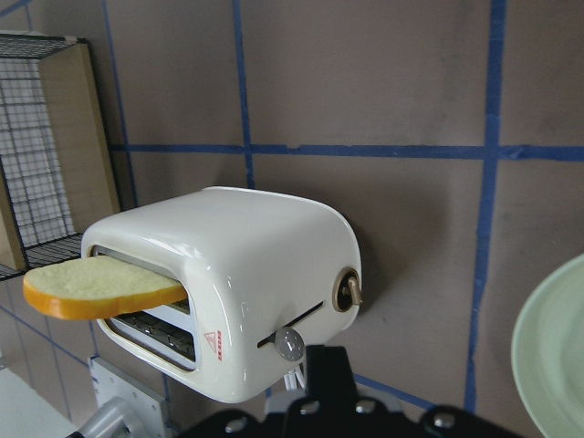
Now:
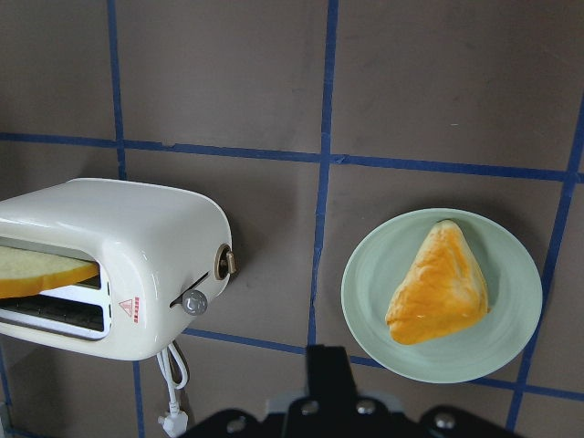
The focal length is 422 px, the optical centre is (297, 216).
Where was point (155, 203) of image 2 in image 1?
[257, 216]
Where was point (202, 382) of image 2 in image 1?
hidden
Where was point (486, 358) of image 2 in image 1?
out of view
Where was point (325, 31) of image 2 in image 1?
out of view
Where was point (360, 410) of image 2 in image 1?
on the gripper
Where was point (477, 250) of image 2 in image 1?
out of view
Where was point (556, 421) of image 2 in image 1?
out of view
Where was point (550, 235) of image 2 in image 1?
out of view
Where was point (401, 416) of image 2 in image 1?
on the gripper
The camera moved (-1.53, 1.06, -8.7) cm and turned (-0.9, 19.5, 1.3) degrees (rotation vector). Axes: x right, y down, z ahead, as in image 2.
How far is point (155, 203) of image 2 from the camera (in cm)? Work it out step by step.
In image 1: (257, 216)
Lens distortion: small
With the camera's turn undone = (257, 216) rotated by (0.9, -19.5, -1.3) degrees = (101, 212)
Parallax in x = 101 - 155 = -54 px
Pixels from centre = 101 - 297 = -196 px
Depth = (focal length * move right - pixels from centre * move ahead) / parallax = (422 * (-1.53) - (-196) * (-8.7)) / (-54) = (-645.66 - 1705.2) / (-54) = -2350.86 / (-54) = 43.5 cm
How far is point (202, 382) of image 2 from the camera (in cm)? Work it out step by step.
In image 1: hidden, so can't triangulate
Depth ≈ 57.3 cm
